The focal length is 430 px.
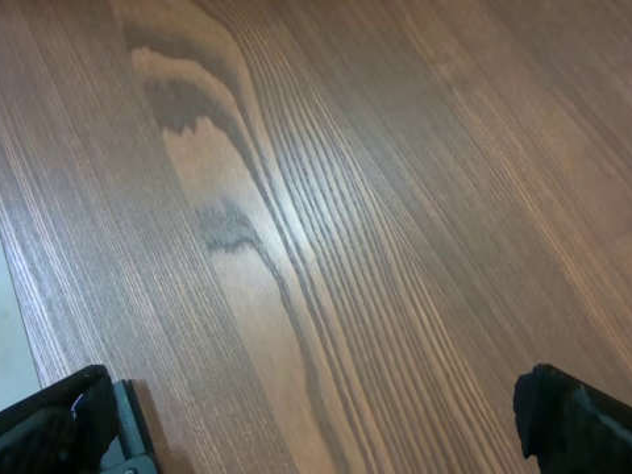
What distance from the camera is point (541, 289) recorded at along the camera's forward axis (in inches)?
14.25

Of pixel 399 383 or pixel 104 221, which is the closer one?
pixel 399 383

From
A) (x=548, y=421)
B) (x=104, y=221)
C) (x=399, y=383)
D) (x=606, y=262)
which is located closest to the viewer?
(x=548, y=421)

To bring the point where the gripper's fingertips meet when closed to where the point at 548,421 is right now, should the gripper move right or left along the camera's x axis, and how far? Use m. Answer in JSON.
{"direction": "right", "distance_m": 0.047}

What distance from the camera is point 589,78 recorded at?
44.8 cm

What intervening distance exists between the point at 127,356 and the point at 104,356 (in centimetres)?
1.6

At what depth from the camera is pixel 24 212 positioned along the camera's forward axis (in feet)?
1.149

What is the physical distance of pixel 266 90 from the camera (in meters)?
0.408

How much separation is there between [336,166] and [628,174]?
0.288 m

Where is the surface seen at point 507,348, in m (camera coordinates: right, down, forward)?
(0.156, 0.090, 0.343)

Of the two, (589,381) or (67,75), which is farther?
(67,75)

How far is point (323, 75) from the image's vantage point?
42.0cm

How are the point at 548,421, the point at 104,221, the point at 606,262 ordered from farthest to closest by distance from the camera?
the point at 606,262
the point at 104,221
the point at 548,421

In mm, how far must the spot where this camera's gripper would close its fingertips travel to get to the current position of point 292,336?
243

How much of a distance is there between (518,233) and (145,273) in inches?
12.59

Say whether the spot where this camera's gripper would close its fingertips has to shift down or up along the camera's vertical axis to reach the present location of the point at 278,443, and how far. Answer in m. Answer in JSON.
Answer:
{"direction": "down", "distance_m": 0.114}

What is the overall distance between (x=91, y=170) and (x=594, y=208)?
0.454 meters

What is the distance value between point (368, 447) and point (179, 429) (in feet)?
0.448

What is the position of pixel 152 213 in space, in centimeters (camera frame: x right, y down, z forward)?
(-13.6, -1.9, 35.8)

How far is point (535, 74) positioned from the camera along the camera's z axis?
1.454ft

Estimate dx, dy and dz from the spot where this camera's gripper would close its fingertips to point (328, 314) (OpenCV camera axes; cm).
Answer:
(0.9, 2.7, 24.6)

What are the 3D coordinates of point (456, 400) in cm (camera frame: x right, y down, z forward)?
(10.8, 12.6, 32.6)

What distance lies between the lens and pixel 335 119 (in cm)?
40.3

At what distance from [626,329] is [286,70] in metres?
0.385

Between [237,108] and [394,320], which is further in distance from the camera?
[237,108]

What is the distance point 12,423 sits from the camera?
67 mm

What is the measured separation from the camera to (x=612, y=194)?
1.313 ft
